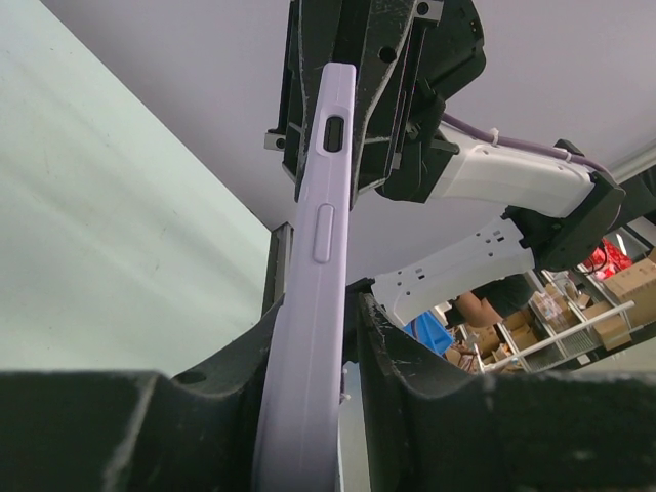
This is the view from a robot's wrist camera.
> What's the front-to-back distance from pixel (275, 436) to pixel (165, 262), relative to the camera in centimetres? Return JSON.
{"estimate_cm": 38}
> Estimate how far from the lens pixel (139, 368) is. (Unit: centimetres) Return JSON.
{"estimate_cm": 35}
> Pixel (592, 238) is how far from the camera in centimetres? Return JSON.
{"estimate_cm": 44}
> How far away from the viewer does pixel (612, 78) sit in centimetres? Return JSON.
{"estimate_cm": 68}
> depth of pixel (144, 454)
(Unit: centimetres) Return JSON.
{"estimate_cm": 3}
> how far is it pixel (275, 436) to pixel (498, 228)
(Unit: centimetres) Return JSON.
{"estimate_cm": 48}
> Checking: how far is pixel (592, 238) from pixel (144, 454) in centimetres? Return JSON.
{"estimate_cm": 51}
